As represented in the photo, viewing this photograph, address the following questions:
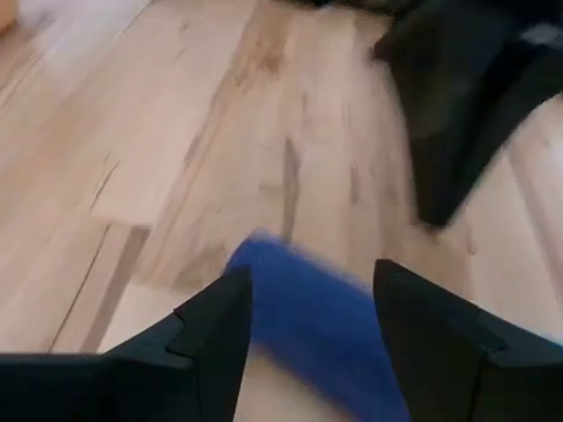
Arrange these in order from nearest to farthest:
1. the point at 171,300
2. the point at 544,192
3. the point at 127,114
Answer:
the point at 171,300 → the point at 127,114 → the point at 544,192

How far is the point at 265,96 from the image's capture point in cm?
28.4

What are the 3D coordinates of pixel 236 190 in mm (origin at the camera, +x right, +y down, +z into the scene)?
(-26, -12, 222)

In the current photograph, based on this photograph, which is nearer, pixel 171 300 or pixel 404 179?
pixel 171 300

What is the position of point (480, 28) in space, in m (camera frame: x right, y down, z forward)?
(0.070, -0.064, 0.133)

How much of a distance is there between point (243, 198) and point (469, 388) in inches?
6.70

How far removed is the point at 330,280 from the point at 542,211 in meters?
0.185

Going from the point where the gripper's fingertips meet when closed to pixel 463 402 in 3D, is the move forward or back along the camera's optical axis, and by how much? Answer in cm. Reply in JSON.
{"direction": "back", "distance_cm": 4.6}

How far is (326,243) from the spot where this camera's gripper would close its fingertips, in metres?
0.101

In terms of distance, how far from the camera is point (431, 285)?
8.6cm

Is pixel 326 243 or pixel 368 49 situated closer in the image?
pixel 326 243

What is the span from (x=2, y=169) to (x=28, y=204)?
0.031 metres

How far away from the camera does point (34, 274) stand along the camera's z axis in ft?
0.560

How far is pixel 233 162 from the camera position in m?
0.236

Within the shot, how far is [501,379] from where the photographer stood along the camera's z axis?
0.054m

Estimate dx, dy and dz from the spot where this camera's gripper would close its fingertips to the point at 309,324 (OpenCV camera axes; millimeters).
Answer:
(1, 24, 37)

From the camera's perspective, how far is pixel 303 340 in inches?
5.76

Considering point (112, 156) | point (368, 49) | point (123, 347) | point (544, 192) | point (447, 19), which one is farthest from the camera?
point (368, 49)

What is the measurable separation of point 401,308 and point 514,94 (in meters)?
0.100

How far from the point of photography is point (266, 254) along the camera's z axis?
0.161 m

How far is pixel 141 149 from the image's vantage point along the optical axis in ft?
0.754

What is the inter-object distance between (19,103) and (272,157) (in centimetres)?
16.3

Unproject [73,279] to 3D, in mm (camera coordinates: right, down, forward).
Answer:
(-95, 31, 172)

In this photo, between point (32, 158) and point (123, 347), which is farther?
point (32, 158)

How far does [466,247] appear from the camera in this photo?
0.734ft

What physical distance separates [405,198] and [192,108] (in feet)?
0.506

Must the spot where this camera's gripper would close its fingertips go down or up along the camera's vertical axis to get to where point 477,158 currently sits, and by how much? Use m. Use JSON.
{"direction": "up", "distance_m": 0.040}
